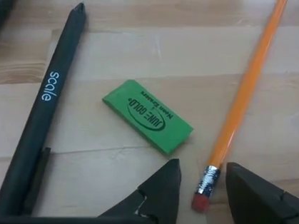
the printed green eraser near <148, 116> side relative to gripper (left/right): left
